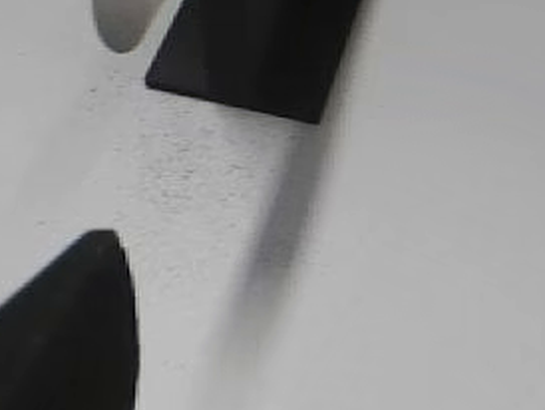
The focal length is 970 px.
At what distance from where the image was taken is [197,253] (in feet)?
1.255

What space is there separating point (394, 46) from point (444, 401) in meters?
0.161

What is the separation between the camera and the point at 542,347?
14.04 inches

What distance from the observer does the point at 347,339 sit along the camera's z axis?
36.2 centimetres

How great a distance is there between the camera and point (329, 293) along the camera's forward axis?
1.218 ft

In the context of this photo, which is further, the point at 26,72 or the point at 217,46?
the point at 26,72

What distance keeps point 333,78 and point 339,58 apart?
0.012 metres

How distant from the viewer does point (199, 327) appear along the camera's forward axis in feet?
1.206

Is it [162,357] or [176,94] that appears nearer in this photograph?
[162,357]

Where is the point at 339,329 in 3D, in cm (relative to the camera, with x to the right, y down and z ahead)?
(2.5, 4.5, 36.4)

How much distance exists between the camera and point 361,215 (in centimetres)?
38.8

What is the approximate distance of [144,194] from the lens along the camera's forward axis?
15.61 inches

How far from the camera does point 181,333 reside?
366 mm

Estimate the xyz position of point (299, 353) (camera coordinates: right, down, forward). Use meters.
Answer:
(0.010, 0.053, 0.360)

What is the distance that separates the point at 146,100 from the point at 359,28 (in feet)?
0.327

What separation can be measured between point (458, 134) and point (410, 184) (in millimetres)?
33

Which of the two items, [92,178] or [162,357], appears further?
[92,178]

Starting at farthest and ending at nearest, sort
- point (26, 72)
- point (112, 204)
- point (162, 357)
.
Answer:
point (26, 72)
point (112, 204)
point (162, 357)

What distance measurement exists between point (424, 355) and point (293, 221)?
0.073 metres

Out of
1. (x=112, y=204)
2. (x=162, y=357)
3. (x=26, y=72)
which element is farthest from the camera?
(x=26, y=72)

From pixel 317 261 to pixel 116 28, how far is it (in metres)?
0.147

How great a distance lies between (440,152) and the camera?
0.401 metres

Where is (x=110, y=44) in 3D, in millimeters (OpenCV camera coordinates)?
(-43, -43, 266)
